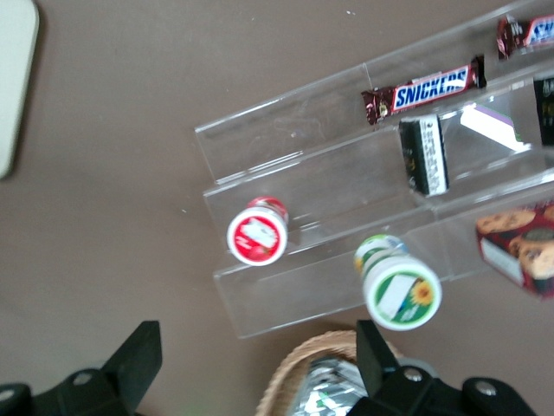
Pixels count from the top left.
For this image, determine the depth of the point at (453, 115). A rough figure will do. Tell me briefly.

About 43 centimetres.

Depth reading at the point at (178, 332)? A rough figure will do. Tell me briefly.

Maybe 53 centimetres.

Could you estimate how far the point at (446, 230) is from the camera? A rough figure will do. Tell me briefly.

Depth: 32 centimetres.

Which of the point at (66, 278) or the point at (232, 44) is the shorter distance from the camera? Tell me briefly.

The point at (232, 44) is closest.

